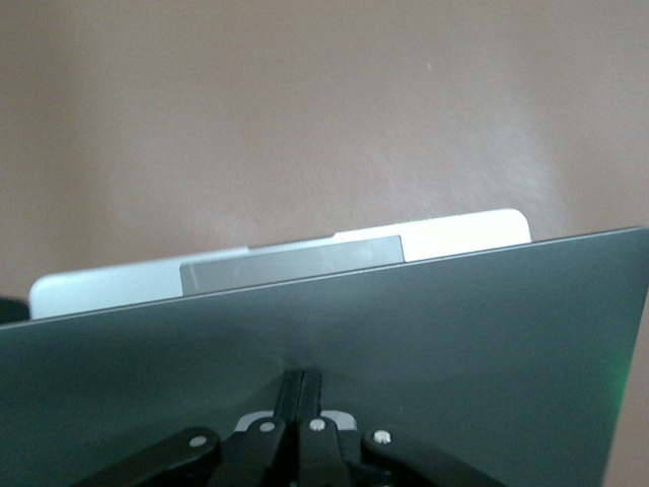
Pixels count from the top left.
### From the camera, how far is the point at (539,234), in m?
I'd say 0.258 metres.

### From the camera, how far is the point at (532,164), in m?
I'd say 0.262 metres.

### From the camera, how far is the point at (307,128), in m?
I'd say 0.251 metres.

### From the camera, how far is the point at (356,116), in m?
I'd say 0.255 metres.

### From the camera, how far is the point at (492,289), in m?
I'd say 0.138 metres.

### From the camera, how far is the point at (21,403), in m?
I'd say 0.143 metres.

